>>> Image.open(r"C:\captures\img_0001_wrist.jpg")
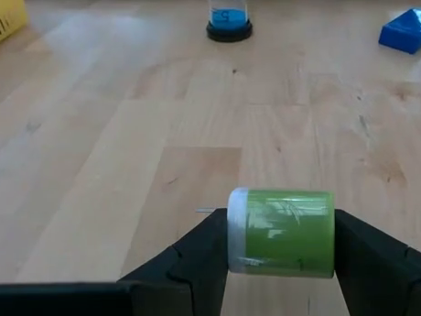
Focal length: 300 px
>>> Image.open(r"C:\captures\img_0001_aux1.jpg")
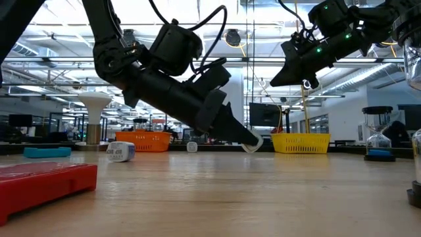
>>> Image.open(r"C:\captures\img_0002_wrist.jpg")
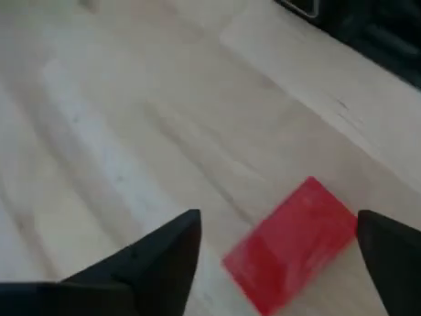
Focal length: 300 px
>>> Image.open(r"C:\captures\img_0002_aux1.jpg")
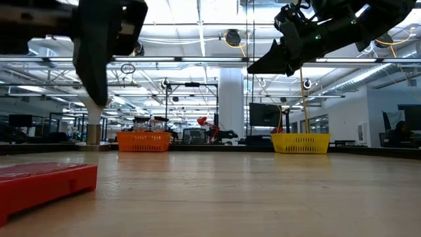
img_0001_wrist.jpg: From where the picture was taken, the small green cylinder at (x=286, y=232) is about 85 millimetres away.
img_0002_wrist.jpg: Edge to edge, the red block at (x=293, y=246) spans 34 millimetres.
